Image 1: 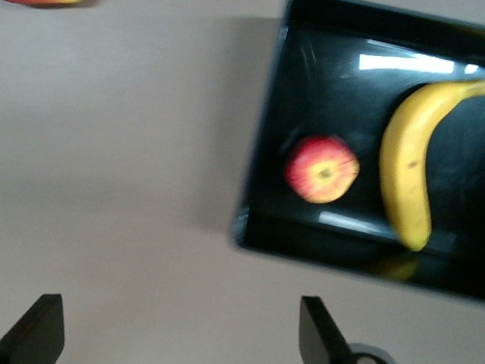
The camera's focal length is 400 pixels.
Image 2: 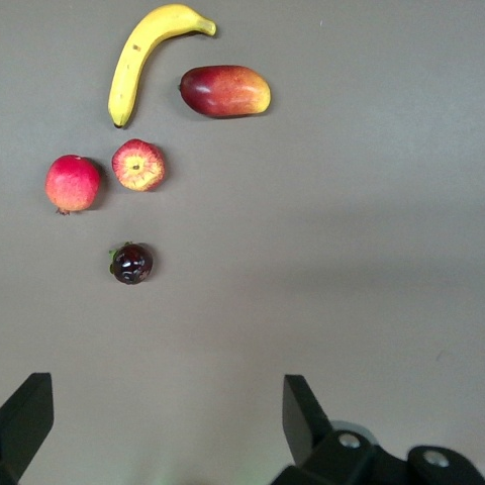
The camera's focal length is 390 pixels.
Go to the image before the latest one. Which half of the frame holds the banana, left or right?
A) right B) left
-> A
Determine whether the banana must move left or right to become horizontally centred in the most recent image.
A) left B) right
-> B
